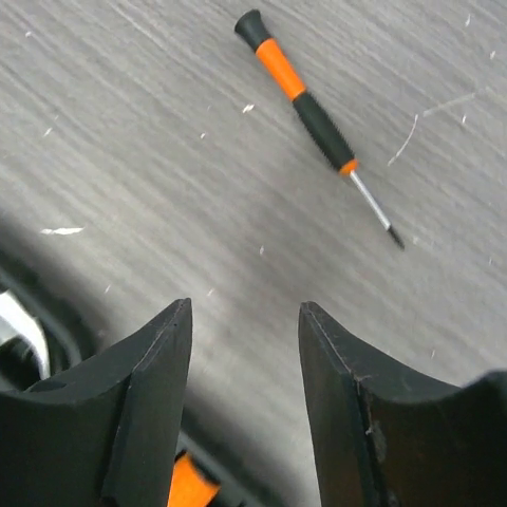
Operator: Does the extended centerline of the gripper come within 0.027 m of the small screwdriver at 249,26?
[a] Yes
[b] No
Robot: b
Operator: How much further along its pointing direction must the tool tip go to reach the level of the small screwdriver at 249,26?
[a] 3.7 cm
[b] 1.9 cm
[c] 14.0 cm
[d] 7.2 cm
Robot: c
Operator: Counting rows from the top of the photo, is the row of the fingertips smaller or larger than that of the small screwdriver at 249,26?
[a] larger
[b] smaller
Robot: a
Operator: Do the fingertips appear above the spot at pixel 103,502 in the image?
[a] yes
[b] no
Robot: a
